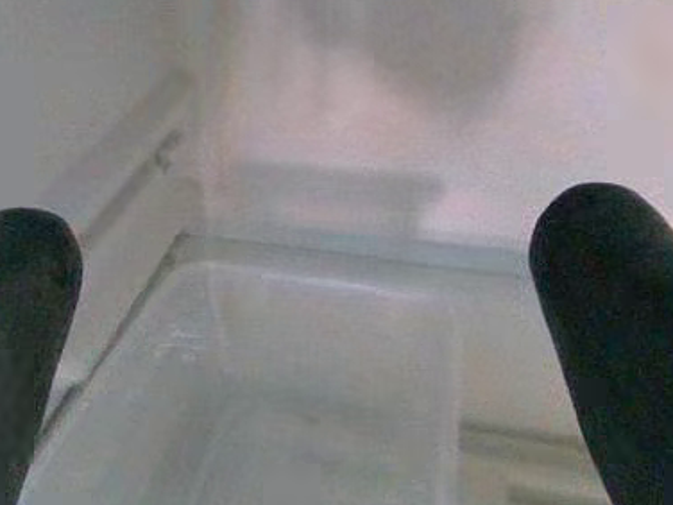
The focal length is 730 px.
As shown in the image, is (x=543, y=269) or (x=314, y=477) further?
(x=314, y=477)

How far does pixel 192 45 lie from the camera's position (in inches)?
14.68

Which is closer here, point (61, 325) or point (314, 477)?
point (61, 325)

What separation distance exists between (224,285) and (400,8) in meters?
0.190

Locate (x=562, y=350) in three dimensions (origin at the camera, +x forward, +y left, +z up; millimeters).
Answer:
(100, -30, -13)

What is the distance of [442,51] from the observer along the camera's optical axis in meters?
0.356

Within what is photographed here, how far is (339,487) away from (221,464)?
74 millimetres

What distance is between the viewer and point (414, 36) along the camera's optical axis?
0.355 metres

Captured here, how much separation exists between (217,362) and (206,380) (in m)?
0.014

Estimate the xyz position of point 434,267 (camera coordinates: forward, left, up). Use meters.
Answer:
(0.415, -0.054, -0.008)

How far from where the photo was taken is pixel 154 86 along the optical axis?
35.6 centimetres

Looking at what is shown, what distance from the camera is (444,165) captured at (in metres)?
0.384

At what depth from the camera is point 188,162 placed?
1.297 feet

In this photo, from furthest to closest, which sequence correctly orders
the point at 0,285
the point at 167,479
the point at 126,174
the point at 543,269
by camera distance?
the point at 167,479
the point at 126,174
the point at 543,269
the point at 0,285

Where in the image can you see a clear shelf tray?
[299, 441]

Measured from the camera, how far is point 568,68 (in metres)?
0.350

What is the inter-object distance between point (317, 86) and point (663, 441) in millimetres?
319

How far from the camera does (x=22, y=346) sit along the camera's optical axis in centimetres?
7.6
